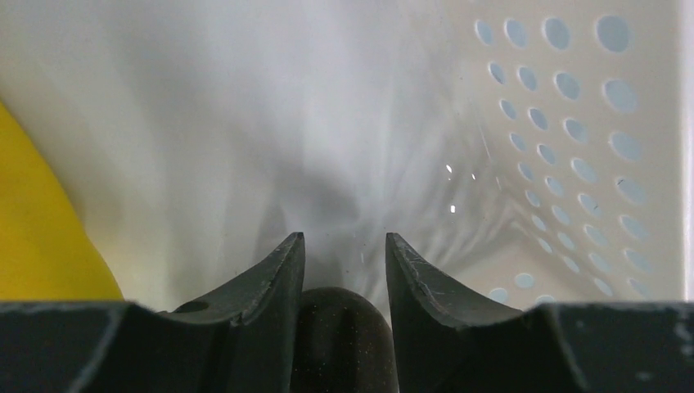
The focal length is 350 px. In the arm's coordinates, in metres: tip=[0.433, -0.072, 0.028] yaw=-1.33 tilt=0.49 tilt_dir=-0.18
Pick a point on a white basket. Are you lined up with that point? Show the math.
White basket: at (470, 124)
Going straight down, the gripper lands at: (339, 226)
Error right in the picture ≈ 0.058 m
Error up in the picture ≈ 0.044 m
Picture right, in the arm's axes = (cos(yaw), sin(yaw)) = (cos(-1.33), sin(-1.33)) = (0.238, -0.971)
Picture up, in the arm's axes = (-sin(yaw), cos(yaw)) = (0.971, 0.238)
Move = error right × picture right + error up × picture up = 0.058 × (0.238, -0.971) + 0.044 × (0.971, 0.238) = (0.057, -0.046) m
Target = tip + move = (0.433, -0.072) + (0.057, -0.046) = (0.490, -0.118) m
Length of the move = √(0.057² + (-0.046)²) = 0.073 m
Lined up (within 0.02 m)? 0.073 ≥ 0.02, so no
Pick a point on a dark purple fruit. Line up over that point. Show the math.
Dark purple fruit: at (343, 345)
Going straight down, the gripper lands at: (339, 226)
Error right in the picture ≈ -0.008 m
Error up in the picture ≈ -0.023 m
Picture right, in the arm's axes = (cos(yaw), sin(yaw)) = (cos(-1.33), sin(-1.33)) = (0.238, -0.971)
Picture up, in the arm's axes = (-sin(yaw), cos(yaw)) = (0.971, 0.238)
Move = error right × picture right + error up × picture up = -0.008 × (0.238, -0.971) + (-0.023) × (0.971, 0.238) = (-0.024, 0.002) m
Target = tip + move = (0.433, -0.072) + (-0.024, 0.002) = (0.409, -0.070) m
Length of the move = √((-0.024)² + 0.002²) = 0.024 m
Already lined up (within 0.02 m)? 0.024 ≥ 0.02, so no
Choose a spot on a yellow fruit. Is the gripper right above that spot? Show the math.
Yellow fruit: at (54, 269)
Going straight down, the gripper lands at: (339, 226)
Error right in the picture ≈ -0.095 m
Error up in the picture ≈ 0.015 m (as if seen from straight overhead; perspective puts the point's pixel below the landing spot)
Picture right, in the arm's axes = (cos(yaw), sin(yaw)) = (cos(-1.33), sin(-1.33)) = (0.238, -0.971)
Picture up, in the arm's axes = (-sin(yaw), cos(yaw)) = (0.971, 0.238)
Move = error right × picture right + error up × picture up = -0.095 × (0.238, -0.971) + 0.015 × (0.971, 0.238) = (-0.008, 0.096) m
Target = tip + move = (0.433, -0.072) + (-0.008, 0.096) = (0.425, 0.024) m
Length of the move = √((-0.008)² + 0.096²) = 0.096 m
Lined up (within 0.02 m)? 0.096 ≥ 0.02, so no
